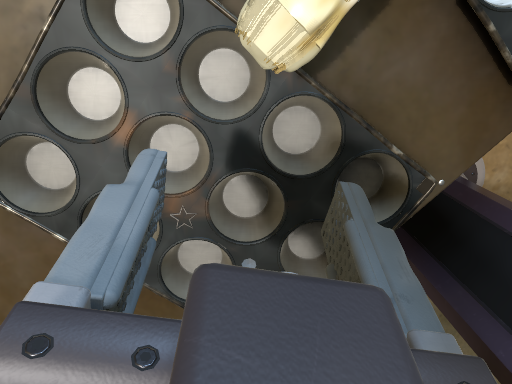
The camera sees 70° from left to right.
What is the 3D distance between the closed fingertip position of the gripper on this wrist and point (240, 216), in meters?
0.159

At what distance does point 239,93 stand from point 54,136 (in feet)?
0.444

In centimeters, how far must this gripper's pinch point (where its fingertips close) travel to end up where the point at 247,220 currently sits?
15.7

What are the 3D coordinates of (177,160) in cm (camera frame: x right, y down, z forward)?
(-6.3, -2.5, 29.6)

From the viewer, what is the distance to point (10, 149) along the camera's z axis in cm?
26.9

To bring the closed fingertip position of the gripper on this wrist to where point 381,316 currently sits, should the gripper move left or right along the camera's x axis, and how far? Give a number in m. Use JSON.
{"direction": "right", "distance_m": 0.021}

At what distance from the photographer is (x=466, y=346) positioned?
4.661 ft

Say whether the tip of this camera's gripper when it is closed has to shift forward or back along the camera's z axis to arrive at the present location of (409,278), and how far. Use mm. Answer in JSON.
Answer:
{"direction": "back", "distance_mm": 49}

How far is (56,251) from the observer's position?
1.041ft

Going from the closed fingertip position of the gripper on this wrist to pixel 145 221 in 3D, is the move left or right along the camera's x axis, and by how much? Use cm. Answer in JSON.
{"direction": "left", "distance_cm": 3.0}

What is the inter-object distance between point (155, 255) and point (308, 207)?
12.7 centimetres

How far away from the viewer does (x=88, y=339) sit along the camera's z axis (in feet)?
0.211

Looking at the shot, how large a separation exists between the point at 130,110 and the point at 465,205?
754 mm

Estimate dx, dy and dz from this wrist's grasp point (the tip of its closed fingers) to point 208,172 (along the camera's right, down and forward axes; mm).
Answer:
(-32, -15, 113)

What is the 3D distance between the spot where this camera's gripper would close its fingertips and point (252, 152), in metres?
0.115

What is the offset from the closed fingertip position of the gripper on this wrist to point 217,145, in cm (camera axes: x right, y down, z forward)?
(-2.5, -3.4, 10.8)

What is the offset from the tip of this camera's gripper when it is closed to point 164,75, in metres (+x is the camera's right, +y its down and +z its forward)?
(-0.059, -0.079, 0.090)

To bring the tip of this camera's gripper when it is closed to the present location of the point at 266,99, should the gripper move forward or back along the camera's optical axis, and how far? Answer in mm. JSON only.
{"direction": "forward", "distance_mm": 99}

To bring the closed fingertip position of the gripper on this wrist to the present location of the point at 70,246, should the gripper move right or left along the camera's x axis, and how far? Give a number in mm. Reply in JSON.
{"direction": "left", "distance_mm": 45}

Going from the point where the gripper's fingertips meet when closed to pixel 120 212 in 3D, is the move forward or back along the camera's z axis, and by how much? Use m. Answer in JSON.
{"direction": "back", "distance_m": 0.050}
